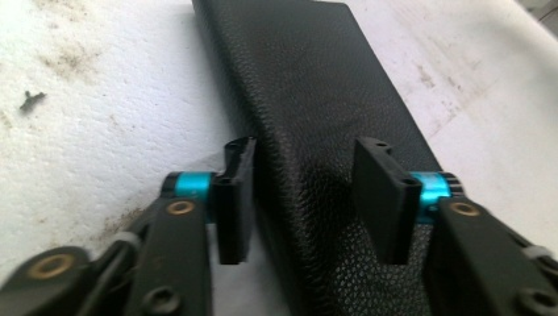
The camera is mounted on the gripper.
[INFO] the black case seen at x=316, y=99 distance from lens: 4.8 inches
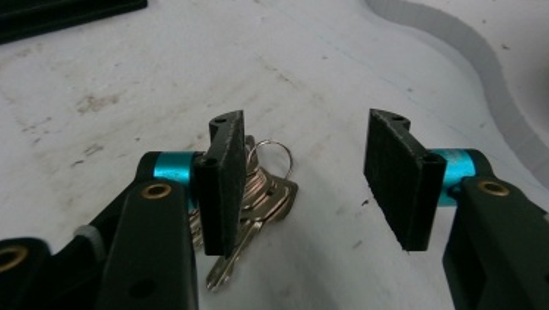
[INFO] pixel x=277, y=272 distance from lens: 4.7 inches
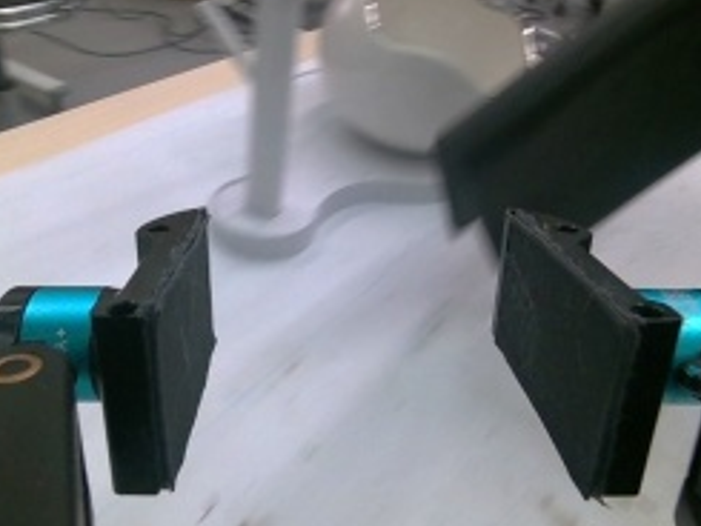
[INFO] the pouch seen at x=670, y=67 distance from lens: 8.0 inches
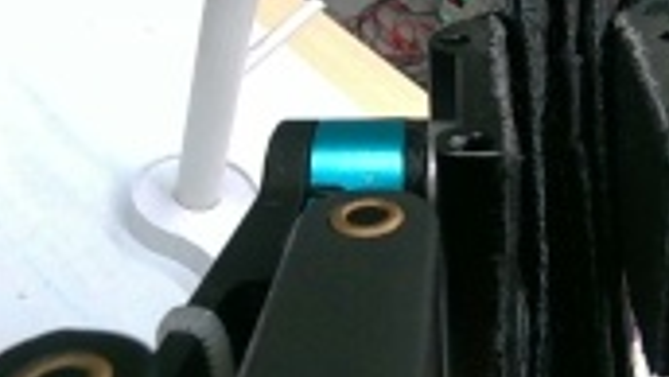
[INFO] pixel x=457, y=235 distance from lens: 3.3 inches
